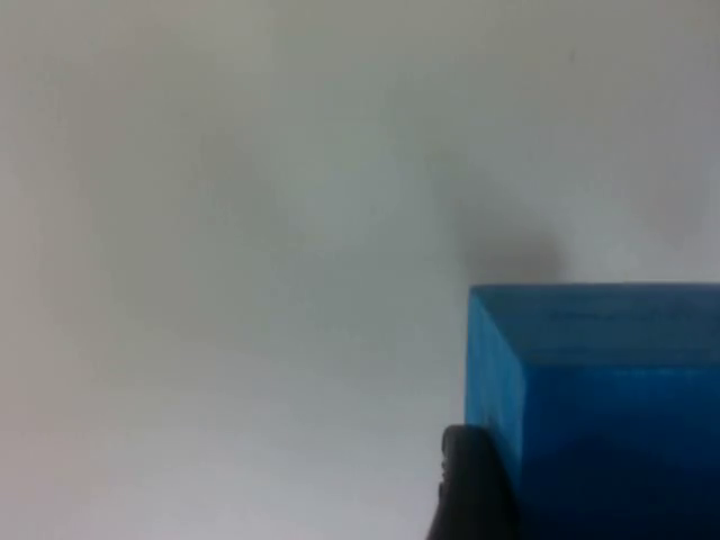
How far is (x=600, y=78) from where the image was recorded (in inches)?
6.78

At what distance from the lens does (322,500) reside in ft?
0.638

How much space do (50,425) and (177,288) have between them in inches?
2.09

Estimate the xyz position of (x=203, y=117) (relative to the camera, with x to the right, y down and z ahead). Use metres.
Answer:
(-0.041, -0.042, 0.174)

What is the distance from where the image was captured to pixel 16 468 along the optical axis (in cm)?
19.3

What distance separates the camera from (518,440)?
93 mm

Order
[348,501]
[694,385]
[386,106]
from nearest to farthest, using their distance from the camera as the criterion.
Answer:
[694,385] → [386,106] → [348,501]

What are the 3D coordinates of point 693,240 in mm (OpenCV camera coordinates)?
(85, -11, 180)

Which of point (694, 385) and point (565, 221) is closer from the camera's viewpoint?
point (694, 385)

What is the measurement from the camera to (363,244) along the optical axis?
0.593 ft

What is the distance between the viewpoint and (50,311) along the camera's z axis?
185 mm

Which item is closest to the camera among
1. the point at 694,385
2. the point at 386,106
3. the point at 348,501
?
the point at 694,385

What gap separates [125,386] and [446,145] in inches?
4.22

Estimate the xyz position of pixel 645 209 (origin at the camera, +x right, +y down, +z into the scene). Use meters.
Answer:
(0.072, -0.019, 0.179)

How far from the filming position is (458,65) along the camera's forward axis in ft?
0.563

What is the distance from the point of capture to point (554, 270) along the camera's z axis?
0.596ft

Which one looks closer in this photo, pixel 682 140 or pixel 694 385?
pixel 694 385

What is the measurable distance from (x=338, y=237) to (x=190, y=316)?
45mm

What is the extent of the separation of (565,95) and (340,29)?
0.058m

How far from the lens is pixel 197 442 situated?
0.629 ft

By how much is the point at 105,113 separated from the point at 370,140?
6.7 centimetres
